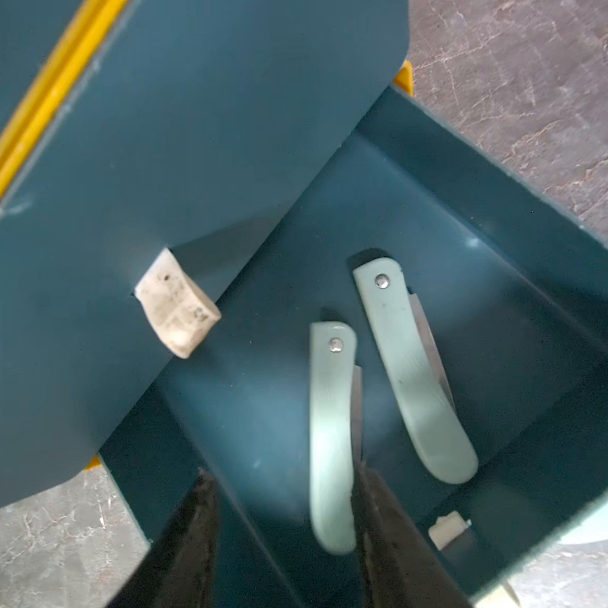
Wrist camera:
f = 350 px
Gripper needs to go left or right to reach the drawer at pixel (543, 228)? Right.
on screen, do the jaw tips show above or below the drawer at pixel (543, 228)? Below.
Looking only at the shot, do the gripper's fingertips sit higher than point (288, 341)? No.
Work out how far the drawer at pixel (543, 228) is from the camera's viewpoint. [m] 0.115 meters.
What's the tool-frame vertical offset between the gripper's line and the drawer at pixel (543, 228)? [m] Up 0.056 meters.
